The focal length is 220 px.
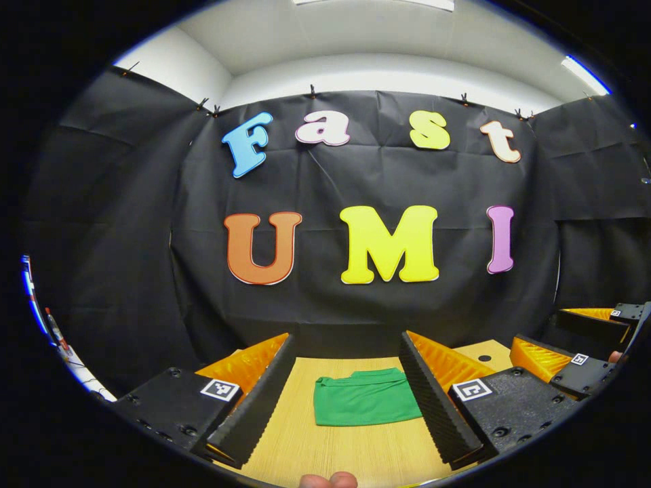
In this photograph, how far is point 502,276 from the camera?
0.580 meters

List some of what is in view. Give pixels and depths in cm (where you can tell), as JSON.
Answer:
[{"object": "white ceiling", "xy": [369, 34]}, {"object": "light wooden table", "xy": [327, 454]}, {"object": "black cloth wall", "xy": [361, 319], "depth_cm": 65.3}, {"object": "folded green shirt", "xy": [365, 397], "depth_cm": 41.0}]

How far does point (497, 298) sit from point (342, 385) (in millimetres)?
628

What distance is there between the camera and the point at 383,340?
0.641 m

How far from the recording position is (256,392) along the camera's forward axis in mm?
69

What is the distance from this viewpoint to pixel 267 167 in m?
0.764

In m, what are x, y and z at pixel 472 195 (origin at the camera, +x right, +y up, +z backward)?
(0.526, 0.207, -0.640)

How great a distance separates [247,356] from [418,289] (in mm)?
636

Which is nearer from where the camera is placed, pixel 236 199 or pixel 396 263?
pixel 396 263

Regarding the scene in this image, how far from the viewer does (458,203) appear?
64.4 cm

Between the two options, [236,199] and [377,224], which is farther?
[236,199]

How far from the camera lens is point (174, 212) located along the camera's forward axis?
0.736 meters

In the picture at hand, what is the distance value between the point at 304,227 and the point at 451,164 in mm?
602

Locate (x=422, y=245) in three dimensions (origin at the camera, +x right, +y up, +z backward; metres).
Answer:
(0.310, -0.003, -0.643)

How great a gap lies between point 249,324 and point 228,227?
1.347ft

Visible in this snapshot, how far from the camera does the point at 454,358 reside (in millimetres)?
85

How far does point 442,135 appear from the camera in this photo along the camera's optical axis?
2.213 ft
